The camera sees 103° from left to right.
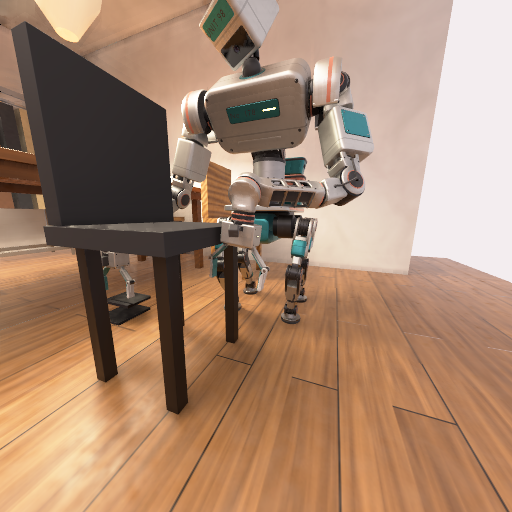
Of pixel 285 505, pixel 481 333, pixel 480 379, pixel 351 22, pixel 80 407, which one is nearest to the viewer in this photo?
pixel 285 505

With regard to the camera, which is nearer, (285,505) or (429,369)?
(285,505)

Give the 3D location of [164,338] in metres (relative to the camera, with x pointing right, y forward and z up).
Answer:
(-0.222, 0.491, -0.200)

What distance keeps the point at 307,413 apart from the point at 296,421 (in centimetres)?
4.0

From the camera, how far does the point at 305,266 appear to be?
1.070 m

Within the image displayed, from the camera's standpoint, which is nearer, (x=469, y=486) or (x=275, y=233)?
(x=469, y=486)

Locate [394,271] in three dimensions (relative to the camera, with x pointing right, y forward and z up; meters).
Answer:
(1.262, 1.844, -0.141)

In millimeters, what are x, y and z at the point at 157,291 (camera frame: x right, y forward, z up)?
(-229, 471, -83)

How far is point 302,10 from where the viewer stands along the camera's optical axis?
173.3cm

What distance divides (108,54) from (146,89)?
751mm

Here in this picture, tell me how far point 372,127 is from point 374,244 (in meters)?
0.997

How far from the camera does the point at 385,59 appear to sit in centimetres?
159.9

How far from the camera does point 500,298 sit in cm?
130.7

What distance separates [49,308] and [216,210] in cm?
120.3

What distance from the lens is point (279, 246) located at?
2.189 meters

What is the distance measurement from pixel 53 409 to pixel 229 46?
1227 millimetres

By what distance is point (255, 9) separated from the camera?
0.625m

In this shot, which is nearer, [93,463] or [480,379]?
[93,463]

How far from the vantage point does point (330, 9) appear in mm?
1664

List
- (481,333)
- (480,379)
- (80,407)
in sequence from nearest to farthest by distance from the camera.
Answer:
(80,407)
(480,379)
(481,333)

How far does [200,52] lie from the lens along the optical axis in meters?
2.111

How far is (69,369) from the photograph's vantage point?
2.221 feet

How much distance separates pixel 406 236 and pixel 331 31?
1.836 meters
